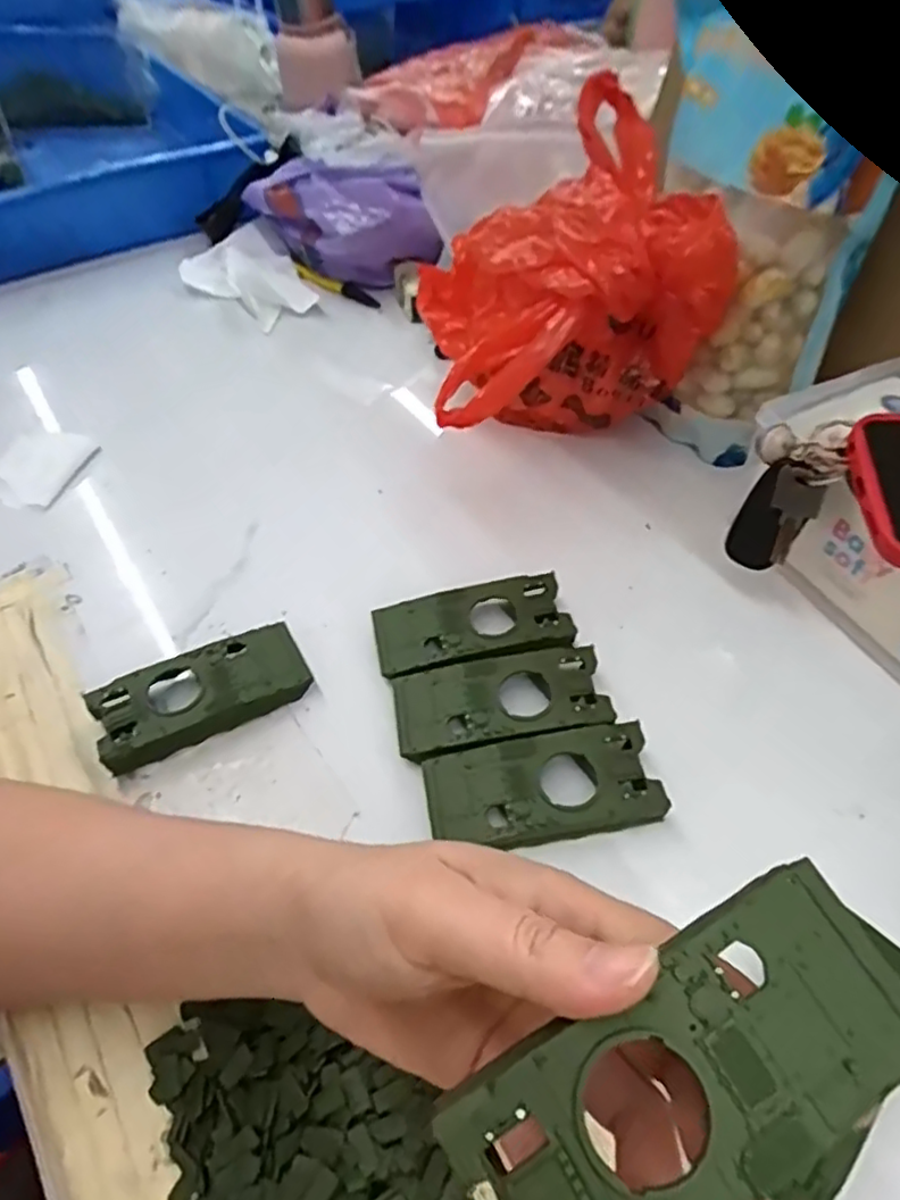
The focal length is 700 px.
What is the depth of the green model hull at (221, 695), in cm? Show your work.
Opposite edges: (97, 743), (304, 658)
Actual size ≈ 11.6 cm
Size in the image = sqrt((304 - 97)^2 + (743 - 658)^2) = 224 px
Distance = focal length * actual size / size in the image = 700 * 11.6 / 224 = 36.2 cm
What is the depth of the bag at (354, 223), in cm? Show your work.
Opposite edges: (245, 203), (435, 227)
Actual size ≈ 17.2 cm
Size in the image = sqrt((435 - 245)^2 + (227 - 203)^2) = 192 px
Distance = focal length * actual size / size in the image = 700 * 17.2 / 192 = 62.7 cm
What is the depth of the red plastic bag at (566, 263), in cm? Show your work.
Opposite edges: (656, 160), (434, 413)
Actual size ≈ 20.5 cm
Size in the image = sqrt((656 - 434)^2 + (413 - 160)^2) = 337 px
Distance = focal length * actual size / size in the image = 700 * 20.5 / 337 = 42.6 cm
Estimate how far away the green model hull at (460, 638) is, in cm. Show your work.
Opposite edges: (377, 652), (568, 614)
Actual size ≈ 10.7 cm
Size in the image = sqrt((568 - 377)^2 + (652 - 614)^2) = 195 px
Distance = focal length * actual size / size in the image = 700 * 10.7 / 195 = 38.4 cm
